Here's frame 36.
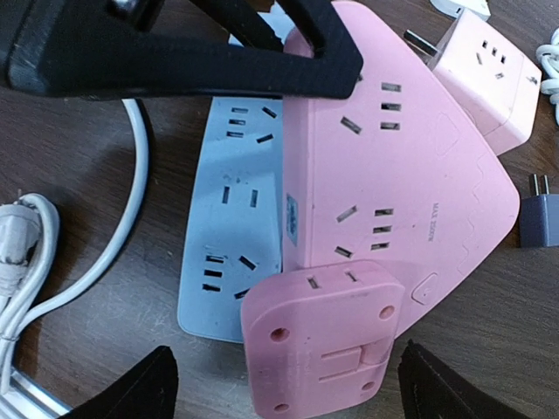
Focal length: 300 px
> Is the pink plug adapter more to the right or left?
right
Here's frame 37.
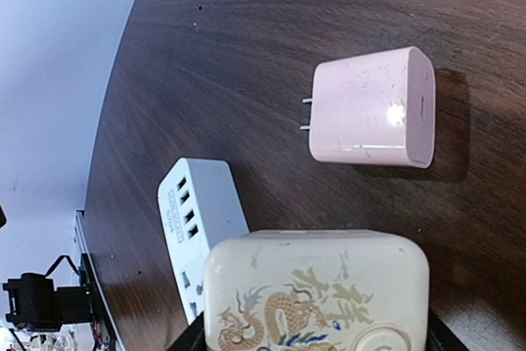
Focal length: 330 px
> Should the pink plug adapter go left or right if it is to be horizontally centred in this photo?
left
